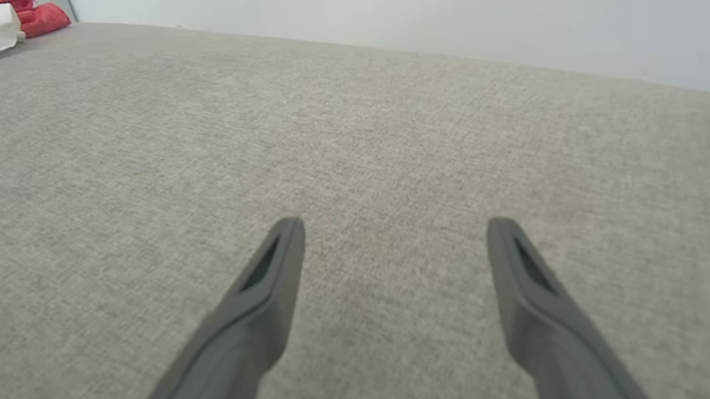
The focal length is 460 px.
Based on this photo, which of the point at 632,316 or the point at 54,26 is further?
the point at 54,26

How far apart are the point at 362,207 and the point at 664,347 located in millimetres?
89

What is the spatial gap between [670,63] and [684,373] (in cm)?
39.6

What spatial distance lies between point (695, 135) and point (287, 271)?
176 millimetres

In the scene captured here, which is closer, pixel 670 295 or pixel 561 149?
pixel 670 295

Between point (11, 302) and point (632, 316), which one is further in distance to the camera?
point (11, 302)

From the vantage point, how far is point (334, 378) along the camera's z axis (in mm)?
98

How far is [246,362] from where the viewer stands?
3.03 inches

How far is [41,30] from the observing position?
41.0cm

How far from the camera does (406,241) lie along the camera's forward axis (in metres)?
0.131

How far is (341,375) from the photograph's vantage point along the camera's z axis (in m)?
0.098

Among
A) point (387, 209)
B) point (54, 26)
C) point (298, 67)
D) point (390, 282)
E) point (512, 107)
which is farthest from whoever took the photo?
point (54, 26)

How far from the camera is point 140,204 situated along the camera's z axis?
15.8 centimetres

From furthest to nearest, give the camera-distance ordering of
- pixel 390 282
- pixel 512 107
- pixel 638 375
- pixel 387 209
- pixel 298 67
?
pixel 298 67, pixel 512 107, pixel 387 209, pixel 390 282, pixel 638 375

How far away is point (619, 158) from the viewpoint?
0.162m

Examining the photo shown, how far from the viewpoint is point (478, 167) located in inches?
6.34

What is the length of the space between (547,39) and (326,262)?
0.402m

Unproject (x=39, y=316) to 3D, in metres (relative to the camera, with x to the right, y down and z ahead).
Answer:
(-0.081, 0.030, 0.121)

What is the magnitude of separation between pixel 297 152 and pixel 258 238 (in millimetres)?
51

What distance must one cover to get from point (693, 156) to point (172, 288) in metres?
0.182

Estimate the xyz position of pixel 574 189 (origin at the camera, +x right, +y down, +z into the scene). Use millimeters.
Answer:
(72, -3, 146)

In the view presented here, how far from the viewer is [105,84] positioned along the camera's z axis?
10.39 inches

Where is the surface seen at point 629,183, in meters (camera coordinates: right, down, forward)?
(0.092, -0.005, 0.146)
